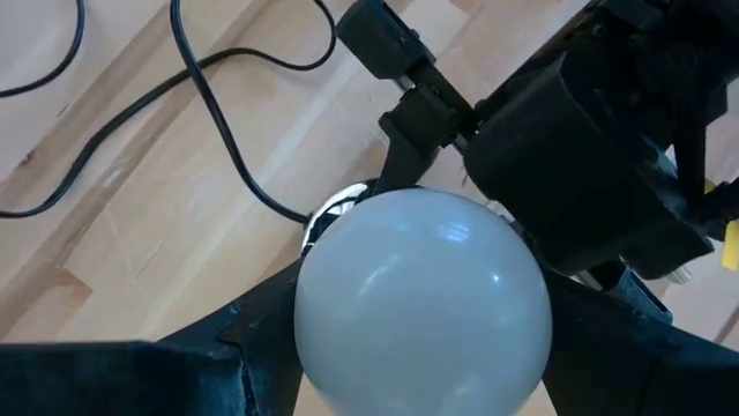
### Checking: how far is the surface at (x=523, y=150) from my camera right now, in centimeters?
9.7 cm

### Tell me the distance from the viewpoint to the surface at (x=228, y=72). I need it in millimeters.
245 mm

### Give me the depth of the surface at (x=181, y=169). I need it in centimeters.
23.6 cm

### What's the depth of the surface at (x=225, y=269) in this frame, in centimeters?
23.2 cm

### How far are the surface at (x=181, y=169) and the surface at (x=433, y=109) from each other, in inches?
6.7 in

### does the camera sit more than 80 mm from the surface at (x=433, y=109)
yes

